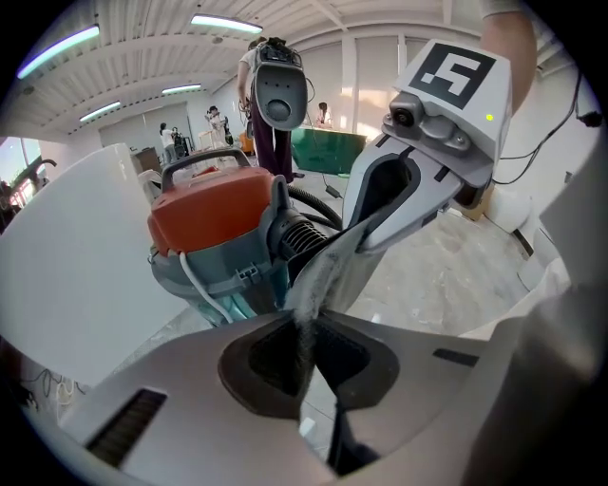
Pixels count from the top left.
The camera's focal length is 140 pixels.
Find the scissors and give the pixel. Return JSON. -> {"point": null}
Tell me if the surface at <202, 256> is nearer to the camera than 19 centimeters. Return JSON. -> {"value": true}
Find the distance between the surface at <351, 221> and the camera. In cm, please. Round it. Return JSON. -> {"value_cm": 13}
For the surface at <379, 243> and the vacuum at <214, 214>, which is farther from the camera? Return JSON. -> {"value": "vacuum at <214, 214>"}
